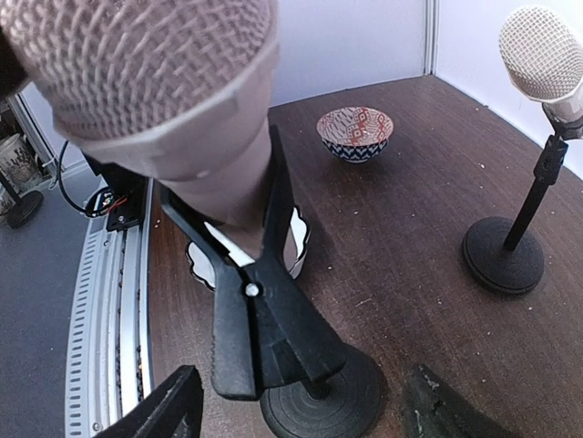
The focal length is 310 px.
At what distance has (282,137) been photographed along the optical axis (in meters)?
0.557

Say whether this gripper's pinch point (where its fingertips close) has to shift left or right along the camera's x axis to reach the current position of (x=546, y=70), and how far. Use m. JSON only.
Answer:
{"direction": "right", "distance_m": 0.111}

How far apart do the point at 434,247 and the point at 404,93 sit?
0.434 meters

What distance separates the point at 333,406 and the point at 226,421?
0.102m

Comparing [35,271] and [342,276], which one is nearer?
[342,276]

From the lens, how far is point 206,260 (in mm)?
351

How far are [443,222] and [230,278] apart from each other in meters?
0.339

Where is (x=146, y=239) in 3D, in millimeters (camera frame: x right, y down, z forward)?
(-221, 34, 421)

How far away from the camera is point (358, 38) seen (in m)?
0.648

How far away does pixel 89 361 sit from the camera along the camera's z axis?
28.7 cm

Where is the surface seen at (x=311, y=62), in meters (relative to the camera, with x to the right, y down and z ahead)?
(0.035, -0.357, 0.658)

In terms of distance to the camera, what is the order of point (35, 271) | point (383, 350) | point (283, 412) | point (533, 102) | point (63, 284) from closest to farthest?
1. point (283, 412)
2. point (383, 350)
3. point (63, 284)
4. point (35, 271)
5. point (533, 102)

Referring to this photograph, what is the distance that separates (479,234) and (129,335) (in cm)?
43.5

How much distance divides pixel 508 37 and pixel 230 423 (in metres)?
0.349

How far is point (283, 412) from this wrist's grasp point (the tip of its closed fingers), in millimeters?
184

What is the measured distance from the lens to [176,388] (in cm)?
7.5

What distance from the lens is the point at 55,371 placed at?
0.275 meters

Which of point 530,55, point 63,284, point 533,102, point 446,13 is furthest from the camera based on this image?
point 446,13

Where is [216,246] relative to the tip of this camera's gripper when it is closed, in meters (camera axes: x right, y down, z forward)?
(-0.033, -0.043, 0.026)

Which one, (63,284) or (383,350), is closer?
(383,350)

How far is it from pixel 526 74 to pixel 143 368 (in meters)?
0.402

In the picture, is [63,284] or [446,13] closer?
[63,284]

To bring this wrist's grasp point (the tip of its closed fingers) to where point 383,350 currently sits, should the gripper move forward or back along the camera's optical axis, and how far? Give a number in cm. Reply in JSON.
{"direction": "forward", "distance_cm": 18.0}

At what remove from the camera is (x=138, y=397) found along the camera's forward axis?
260mm

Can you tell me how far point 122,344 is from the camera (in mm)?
305

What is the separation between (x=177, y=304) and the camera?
1.113 feet

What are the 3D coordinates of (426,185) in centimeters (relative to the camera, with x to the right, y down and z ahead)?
(18.9, -4.5, 42.0)
